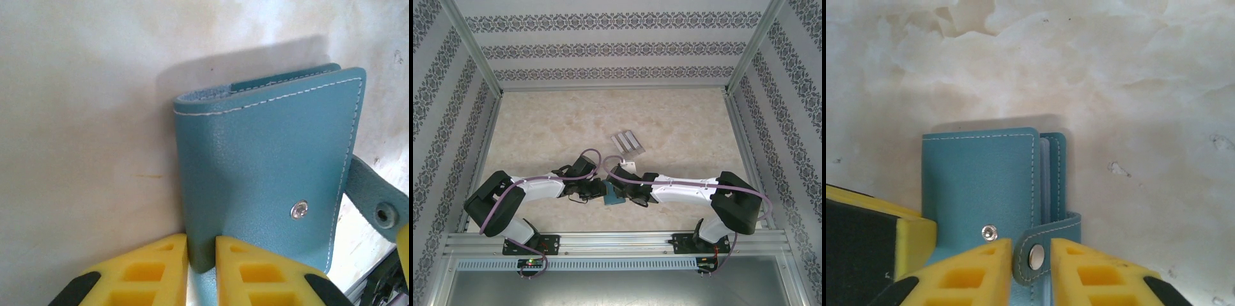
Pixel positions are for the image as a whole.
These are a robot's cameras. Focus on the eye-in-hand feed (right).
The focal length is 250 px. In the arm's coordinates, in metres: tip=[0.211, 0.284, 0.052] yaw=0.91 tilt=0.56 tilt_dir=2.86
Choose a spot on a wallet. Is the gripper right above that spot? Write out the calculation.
Wallet: at (977, 186)
Spot straight below the gripper: (1032, 250)
Error right in the image ~ -0.032 m
Error up in the image ~ 0.023 m
Image right, in the arm's axes = (cos(yaw), sin(yaw)) = (cos(0.91), sin(0.91)) = (0.614, 0.790)
Image up, in the arm's axes = (-sin(yaw), cos(yaw)) = (-0.790, 0.614)
Move = error right * image right + error up * image up = -0.032 * (0.614, 0.790) + 0.023 * (-0.790, 0.614) = (-0.038, -0.011) m
Target = tip + move = (0.211, 0.284) + (-0.038, -0.011) = (0.173, 0.273) m
Length of the move = sqrt((-0.038)**2 + (-0.011)**2) = 0.040 m
Lined up (within 0.02 m)? 0.040 >= 0.02, so no
